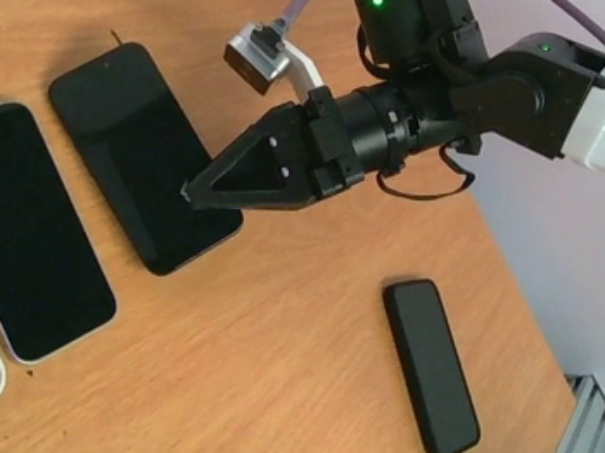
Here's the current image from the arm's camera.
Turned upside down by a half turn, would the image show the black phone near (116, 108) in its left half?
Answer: no
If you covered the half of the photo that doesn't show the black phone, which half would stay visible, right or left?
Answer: left
